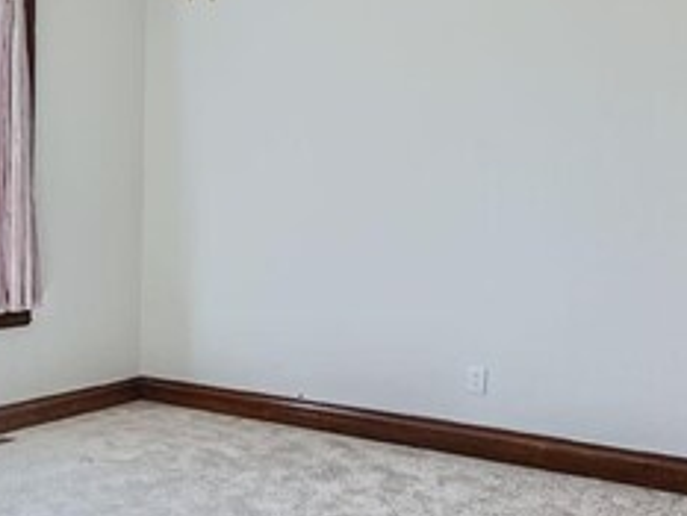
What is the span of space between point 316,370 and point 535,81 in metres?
1.85

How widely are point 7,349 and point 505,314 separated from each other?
8.29 ft

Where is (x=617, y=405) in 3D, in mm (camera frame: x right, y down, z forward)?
(1132, 633, 4074)

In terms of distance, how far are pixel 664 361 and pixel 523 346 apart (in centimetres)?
57

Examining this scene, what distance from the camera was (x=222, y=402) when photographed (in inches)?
194

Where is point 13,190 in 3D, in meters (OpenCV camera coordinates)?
(-1.71, -0.35, 4.12)

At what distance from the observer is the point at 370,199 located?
4.58 metres

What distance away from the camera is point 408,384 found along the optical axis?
4.50 m

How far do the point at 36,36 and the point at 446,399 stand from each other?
2890 millimetres

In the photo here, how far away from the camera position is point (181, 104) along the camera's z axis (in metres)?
5.11

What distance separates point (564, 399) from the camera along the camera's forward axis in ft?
13.7

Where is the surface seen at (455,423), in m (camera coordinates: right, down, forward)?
(0.50, 0.80, 4.38)

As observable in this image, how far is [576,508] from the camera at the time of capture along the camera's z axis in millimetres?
3612

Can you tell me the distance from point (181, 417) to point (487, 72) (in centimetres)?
247

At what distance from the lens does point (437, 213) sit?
4420mm

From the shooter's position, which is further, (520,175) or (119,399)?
(119,399)

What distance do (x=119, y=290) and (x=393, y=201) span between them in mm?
1791

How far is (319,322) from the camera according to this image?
4.73 meters

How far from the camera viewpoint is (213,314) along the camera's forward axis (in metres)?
5.03

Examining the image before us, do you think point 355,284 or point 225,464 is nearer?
point 225,464
